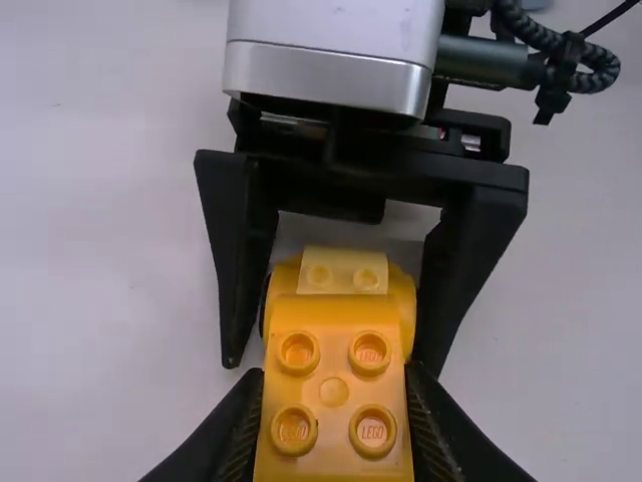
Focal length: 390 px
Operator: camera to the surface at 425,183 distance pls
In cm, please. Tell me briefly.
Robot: 13.5 centimeters, roughly.
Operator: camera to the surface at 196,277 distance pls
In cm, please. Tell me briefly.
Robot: 18.3 centimeters, roughly.
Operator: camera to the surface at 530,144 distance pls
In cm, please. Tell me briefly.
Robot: 25.0 centimeters, roughly.
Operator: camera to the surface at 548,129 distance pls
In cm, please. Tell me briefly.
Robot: 26.0 centimeters, roughly.
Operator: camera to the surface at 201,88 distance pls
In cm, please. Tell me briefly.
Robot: 27.0 centimeters, roughly.
